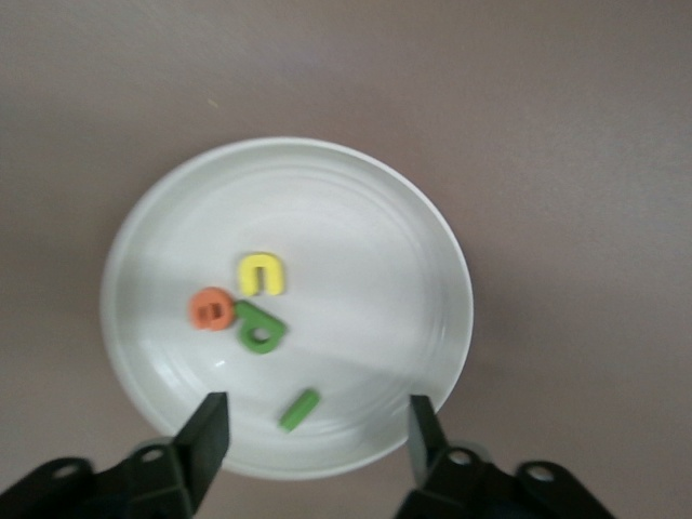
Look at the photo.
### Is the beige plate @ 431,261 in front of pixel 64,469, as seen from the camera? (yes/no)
no

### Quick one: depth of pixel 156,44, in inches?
approximately 8.4 inches

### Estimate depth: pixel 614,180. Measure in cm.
approximately 24.2 centimetres

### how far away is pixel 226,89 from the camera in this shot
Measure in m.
approximately 0.220 metres

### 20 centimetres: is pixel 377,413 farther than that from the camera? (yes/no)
yes

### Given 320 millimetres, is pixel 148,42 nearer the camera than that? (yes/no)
yes

